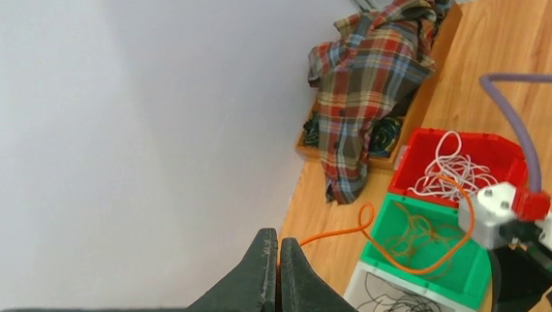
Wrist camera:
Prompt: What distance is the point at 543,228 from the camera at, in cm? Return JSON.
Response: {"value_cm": 29.4}

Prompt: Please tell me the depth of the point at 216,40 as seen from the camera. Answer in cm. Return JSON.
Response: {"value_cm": 80.9}

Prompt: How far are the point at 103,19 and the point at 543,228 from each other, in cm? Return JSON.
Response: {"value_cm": 65.2}

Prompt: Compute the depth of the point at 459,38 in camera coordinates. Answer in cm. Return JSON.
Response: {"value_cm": 82.3}

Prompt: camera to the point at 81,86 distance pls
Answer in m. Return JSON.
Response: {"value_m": 0.651}

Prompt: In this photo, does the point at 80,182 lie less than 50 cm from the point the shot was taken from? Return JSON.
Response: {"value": false}

